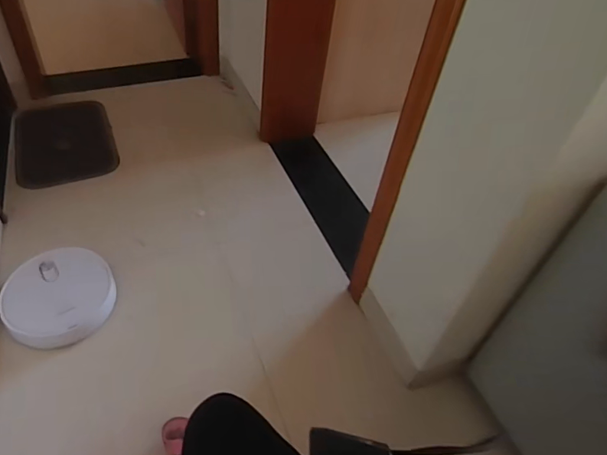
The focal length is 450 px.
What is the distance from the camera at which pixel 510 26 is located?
0.731 meters

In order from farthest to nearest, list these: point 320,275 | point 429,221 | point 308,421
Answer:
point 320,275, point 308,421, point 429,221

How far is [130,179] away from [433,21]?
1299mm

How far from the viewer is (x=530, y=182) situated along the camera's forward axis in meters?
0.757

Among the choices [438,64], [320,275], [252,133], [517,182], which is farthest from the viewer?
[252,133]

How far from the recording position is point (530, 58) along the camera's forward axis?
0.698m

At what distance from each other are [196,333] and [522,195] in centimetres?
89.3

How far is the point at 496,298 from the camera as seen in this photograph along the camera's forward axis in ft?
3.383

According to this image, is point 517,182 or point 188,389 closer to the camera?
point 517,182

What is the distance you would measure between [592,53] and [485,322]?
655 mm

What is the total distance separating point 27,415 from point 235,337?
559 millimetres

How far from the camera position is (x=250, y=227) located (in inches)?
63.29

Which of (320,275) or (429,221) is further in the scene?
(320,275)

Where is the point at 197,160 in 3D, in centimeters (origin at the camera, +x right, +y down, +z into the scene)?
(-45.2, -28.3, 183.8)

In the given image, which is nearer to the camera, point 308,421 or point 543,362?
point 543,362

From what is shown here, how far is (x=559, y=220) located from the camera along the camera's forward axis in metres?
0.843

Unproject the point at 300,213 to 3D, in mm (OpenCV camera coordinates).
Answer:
(-20, -50, 1629)

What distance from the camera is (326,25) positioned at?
63.11 inches

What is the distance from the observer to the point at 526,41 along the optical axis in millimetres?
697

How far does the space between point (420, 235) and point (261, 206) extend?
71.9cm

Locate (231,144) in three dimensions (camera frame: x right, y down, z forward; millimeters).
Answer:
(-325, -363, 1931)

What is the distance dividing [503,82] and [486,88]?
0.120ft

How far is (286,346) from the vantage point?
1274 mm
